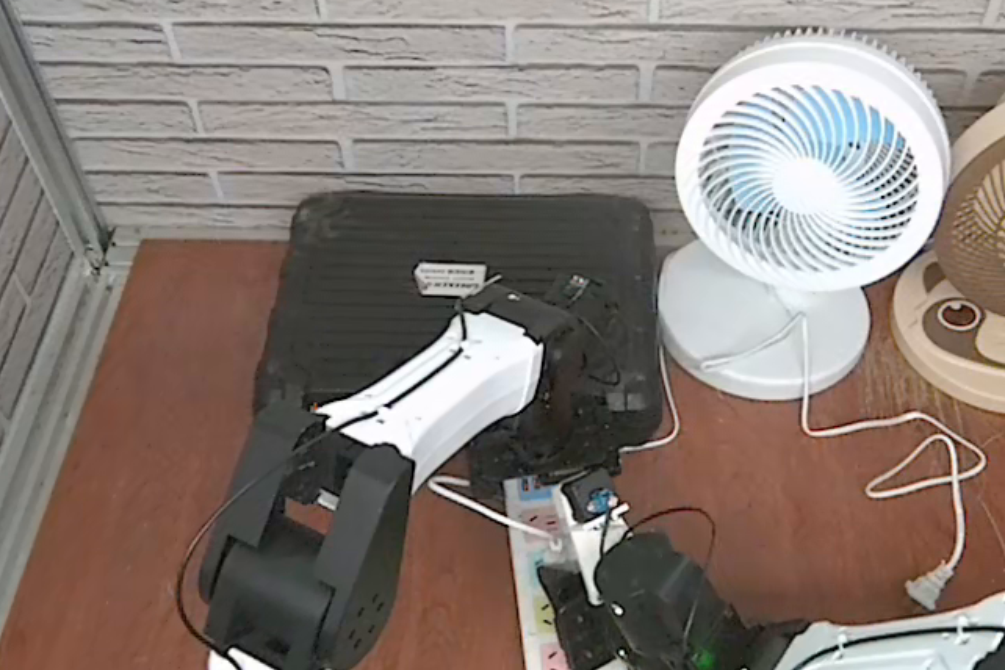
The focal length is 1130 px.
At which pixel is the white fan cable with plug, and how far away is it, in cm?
(930, 594), 94.3 cm
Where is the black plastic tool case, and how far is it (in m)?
(362, 276), 1.088 m
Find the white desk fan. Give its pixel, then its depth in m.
(806, 191), 0.938 m
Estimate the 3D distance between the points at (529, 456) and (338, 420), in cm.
28.4
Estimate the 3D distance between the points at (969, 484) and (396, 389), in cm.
60.8
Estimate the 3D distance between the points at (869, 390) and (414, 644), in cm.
49.6
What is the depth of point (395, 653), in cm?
93.5
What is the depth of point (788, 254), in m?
0.970
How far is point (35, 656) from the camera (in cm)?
93.4
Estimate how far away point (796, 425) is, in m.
1.076
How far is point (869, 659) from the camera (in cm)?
61.5
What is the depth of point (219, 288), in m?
1.198
